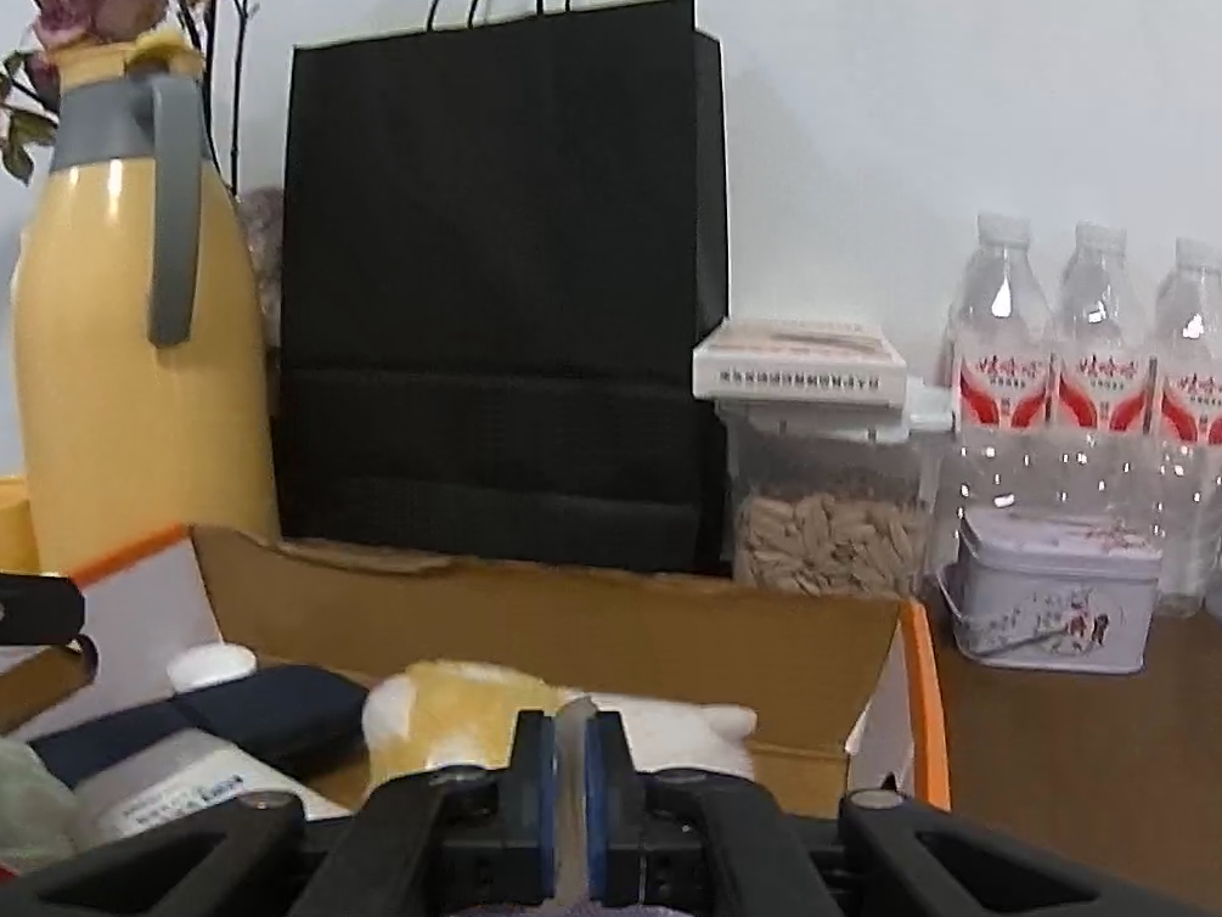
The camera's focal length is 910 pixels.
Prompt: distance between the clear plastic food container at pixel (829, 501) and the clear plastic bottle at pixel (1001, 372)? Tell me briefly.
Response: Approximately 14 centimeters.

